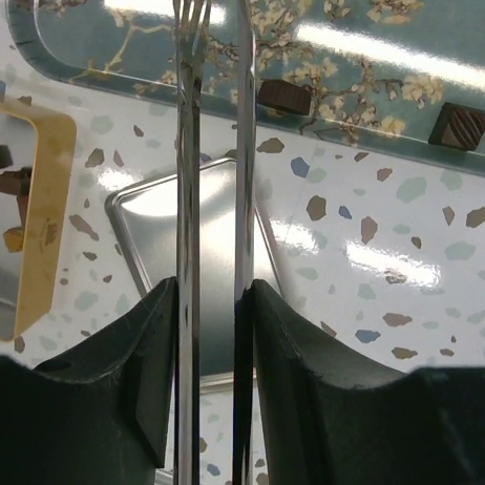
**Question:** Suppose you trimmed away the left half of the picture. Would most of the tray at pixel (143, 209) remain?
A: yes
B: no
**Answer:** B

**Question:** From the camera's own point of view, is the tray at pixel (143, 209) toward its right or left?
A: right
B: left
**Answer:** B

